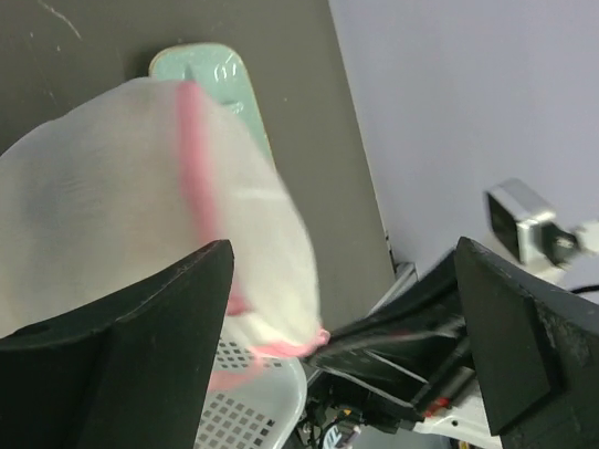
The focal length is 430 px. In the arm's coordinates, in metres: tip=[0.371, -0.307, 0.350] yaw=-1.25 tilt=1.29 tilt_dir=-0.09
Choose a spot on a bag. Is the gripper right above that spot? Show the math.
Bag: at (150, 171)
Where the gripper would land: (13, 267)
Gap right in the picture ≈ -0.030 m, ignoring height (the point only appears right of the landing spot because of the viewpoint)
Gap up in the picture ≈ 0.034 m
Picture right, in the arm's axes = (cos(yaw), sin(yaw)) = (cos(-1.25), sin(-1.25)) = (0.315, -0.949)
Picture up, in the arm's axes = (-sin(yaw), cos(yaw)) = (0.949, 0.315)
Move = gap right × picture right + gap up × picture up = -0.030 × (0.315, -0.949) + 0.034 × (0.949, 0.315) = (0.023, 0.039) m
New position = tip + move = (0.371, -0.307) + (0.023, 0.039) = (0.394, -0.268) m
Distance to move = √(0.023² + 0.039²) = 0.045 m
Lined up (within 0.02 m)? 0.045 ≥ 0.02, so no
